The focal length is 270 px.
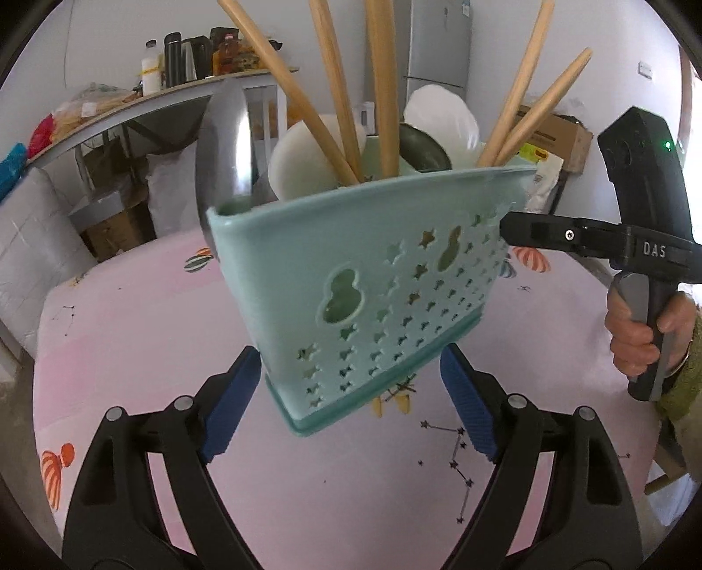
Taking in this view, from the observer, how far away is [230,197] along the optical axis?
6.2 centimetres

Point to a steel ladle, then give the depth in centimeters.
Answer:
(229,145), 5.8 centimeters

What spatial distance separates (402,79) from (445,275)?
1924mm

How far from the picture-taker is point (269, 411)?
155 millimetres

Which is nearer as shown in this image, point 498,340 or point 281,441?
point 281,441

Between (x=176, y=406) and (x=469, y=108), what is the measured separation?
8.020 feet

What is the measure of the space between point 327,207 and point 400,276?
0.050 meters

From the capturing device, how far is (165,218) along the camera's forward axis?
3.449 ft

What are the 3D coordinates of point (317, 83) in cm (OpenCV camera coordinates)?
(-27.7, -154.6, 171.8)

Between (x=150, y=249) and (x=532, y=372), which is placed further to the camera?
(x=150, y=249)

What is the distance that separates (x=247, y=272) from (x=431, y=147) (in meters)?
0.105

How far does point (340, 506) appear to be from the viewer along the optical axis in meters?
0.111

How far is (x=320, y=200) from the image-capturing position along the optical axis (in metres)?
0.063

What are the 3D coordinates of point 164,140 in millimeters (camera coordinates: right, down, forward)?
(-1229, -901, 1266)

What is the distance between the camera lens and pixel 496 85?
1.422 meters

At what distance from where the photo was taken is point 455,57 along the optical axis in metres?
1.393

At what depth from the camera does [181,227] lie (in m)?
1.152

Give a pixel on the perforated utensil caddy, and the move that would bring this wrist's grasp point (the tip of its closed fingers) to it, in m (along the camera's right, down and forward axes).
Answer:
[374,280], offset (0.008, -0.034, -0.035)

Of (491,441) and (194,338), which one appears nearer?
(491,441)

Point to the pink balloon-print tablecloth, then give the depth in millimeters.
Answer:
(132, 350), 172 millimeters
